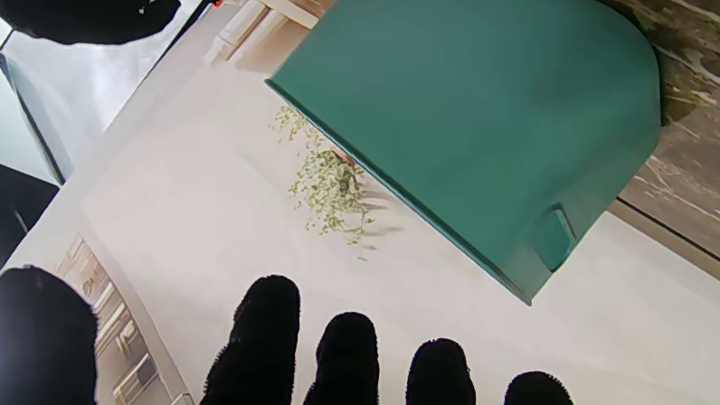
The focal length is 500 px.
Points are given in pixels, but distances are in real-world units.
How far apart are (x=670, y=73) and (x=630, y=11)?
48 millimetres

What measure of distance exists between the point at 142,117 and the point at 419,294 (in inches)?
32.97

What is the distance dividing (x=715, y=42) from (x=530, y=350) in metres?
0.421

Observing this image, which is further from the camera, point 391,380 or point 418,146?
point 391,380

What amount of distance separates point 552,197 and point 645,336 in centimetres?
36.8

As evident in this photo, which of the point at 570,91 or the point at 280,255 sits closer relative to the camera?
the point at 570,91

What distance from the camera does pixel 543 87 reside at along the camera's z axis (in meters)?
0.280

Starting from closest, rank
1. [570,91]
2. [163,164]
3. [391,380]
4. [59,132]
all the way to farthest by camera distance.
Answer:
[570,91], [391,380], [163,164], [59,132]

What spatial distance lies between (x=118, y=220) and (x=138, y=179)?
0.339 ft

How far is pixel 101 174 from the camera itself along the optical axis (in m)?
1.154

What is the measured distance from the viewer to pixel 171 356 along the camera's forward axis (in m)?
0.844

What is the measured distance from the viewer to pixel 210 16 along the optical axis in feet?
3.829

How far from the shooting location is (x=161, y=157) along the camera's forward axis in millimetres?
1067

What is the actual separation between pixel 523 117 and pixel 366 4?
150 mm

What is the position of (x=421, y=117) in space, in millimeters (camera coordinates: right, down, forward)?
(34, -48, 300)

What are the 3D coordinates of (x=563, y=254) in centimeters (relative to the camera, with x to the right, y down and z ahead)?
(13.5, 3.6, 34.7)

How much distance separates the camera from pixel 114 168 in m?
1.138

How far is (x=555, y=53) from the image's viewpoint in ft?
0.930

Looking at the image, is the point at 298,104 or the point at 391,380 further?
the point at 391,380

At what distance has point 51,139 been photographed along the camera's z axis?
2.020m

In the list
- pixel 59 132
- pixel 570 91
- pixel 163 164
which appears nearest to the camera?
pixel 570 91

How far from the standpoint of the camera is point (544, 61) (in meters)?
0.285

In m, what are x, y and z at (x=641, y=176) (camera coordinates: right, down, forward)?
(0.239, -0.020, 0.460)
